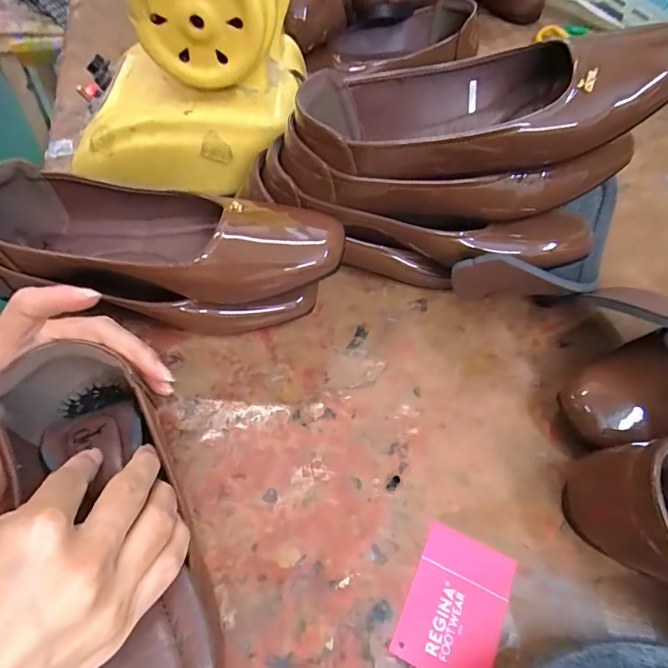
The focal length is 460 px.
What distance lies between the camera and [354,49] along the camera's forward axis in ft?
1.987

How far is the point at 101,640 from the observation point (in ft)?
0.580

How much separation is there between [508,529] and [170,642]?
0.197 m

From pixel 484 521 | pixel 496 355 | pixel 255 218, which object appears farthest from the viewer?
pixel 496 355

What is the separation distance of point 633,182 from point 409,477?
0.398 metres

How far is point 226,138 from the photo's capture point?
15.12 inches

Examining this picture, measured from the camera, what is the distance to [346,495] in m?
0.290

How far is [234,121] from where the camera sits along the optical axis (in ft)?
1.251

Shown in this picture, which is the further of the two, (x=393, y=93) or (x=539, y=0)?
(x=539, y=0)

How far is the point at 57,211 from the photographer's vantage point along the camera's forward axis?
0.358m

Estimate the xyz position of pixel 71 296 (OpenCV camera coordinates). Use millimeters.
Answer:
(-125, -18, 225)

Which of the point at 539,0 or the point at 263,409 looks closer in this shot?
the point at 263,409

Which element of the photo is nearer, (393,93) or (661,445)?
(661,445)

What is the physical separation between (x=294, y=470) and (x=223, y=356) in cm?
10.2

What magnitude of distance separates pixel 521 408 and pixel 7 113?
94.75 inches

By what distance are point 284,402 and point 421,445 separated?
0.100m

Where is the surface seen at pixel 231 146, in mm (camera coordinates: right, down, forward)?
(-84, -154, 388)

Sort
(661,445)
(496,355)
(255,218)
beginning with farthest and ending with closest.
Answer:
(496,355), (255,218), (661,445)

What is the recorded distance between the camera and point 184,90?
0.391 meters

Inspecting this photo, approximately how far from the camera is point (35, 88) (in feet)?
3.607

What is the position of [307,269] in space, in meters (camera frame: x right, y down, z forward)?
(-0.016, -0.040, 0.292)

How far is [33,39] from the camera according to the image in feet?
3.372
